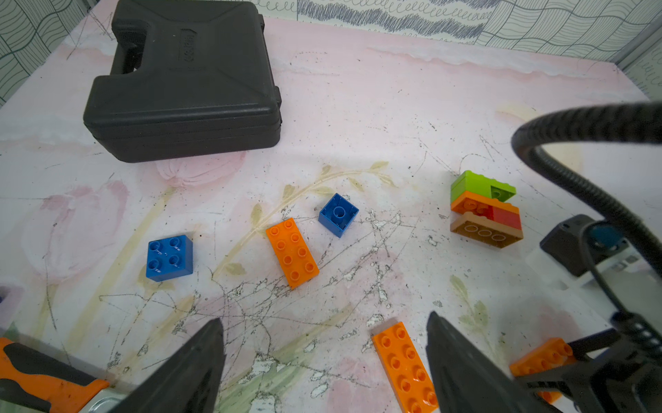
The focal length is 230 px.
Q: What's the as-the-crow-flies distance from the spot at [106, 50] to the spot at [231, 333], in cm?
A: 44.7
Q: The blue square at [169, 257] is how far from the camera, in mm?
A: 206
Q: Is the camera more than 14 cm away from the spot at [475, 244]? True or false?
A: True
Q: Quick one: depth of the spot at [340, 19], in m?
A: 0.491
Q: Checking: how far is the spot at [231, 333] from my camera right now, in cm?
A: 20.5
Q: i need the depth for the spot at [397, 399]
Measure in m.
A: 0.194
